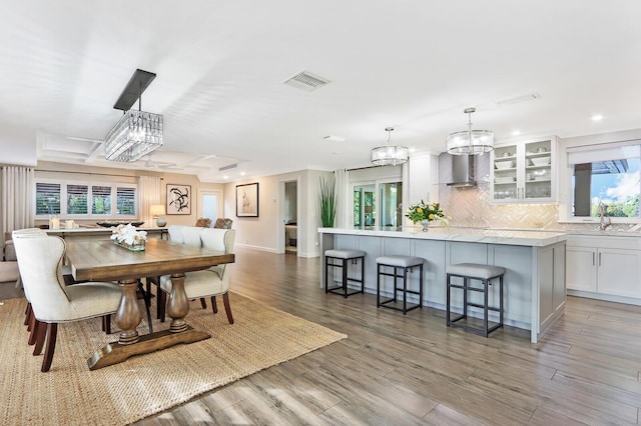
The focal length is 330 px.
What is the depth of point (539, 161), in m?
5.10
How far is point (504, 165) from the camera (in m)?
5.49
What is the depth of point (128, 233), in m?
3.35
